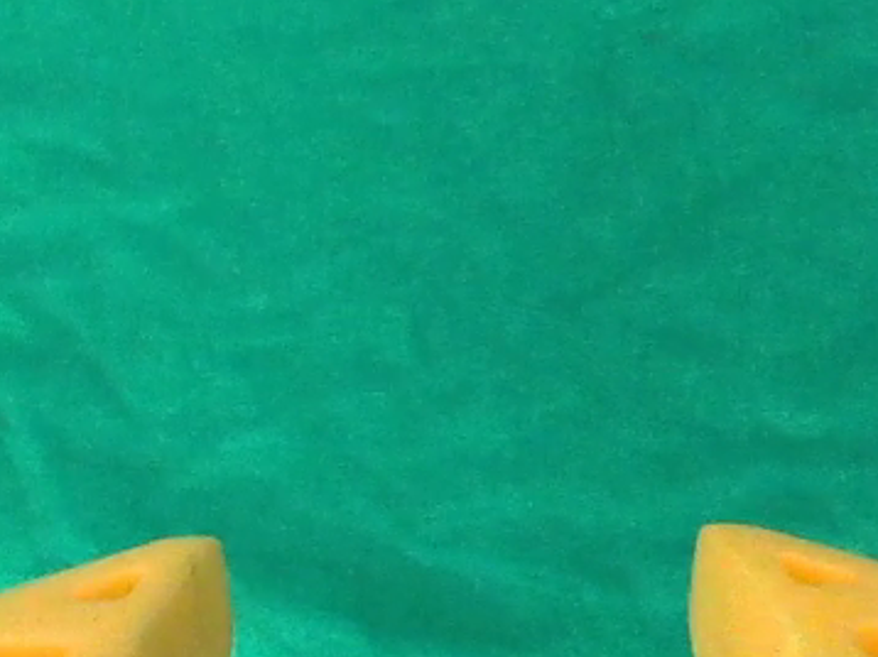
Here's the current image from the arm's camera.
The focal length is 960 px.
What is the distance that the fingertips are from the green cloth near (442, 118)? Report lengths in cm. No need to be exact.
12
